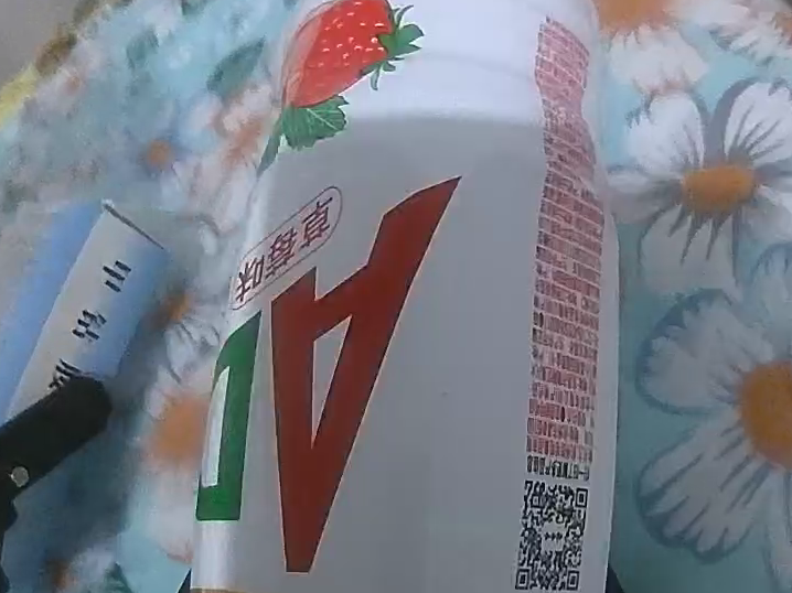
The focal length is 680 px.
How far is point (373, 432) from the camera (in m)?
0.081
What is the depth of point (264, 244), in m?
0.094
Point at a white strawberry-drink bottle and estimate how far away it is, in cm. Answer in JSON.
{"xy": [408, 457], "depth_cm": 8.0}
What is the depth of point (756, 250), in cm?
13.2
